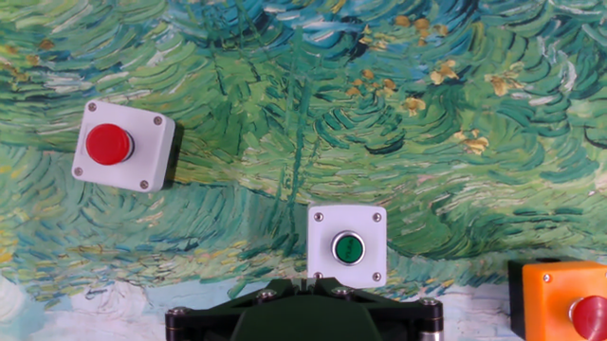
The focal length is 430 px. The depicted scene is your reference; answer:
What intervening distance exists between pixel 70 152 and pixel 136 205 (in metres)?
0.086

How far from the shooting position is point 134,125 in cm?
38.3

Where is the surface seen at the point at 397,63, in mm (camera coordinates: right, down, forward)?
(97, -121, 459)

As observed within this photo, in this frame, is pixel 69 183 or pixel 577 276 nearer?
pixel 577 276

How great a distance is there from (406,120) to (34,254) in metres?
0.413

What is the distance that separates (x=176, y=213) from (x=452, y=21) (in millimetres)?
357

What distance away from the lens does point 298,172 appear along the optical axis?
1.491 feet

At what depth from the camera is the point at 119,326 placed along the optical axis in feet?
1.463

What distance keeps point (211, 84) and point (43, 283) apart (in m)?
0.270

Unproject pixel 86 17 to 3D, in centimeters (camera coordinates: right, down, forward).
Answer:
(-23.0, -16.6, 44.8)

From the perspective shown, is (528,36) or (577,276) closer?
(577,276)

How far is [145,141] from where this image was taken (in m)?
0.384

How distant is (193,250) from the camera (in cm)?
45.0

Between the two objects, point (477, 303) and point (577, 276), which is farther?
point (477, 303)

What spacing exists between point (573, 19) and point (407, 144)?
227 millimetres

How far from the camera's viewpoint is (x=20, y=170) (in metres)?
0.443

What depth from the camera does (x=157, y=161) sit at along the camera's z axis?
38.6 centimetres

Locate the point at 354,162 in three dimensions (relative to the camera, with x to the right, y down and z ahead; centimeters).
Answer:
(5.0, -1.5, 45.6)

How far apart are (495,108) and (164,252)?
1.254 ft

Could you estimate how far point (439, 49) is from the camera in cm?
46.0

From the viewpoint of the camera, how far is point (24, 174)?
1.455 ft
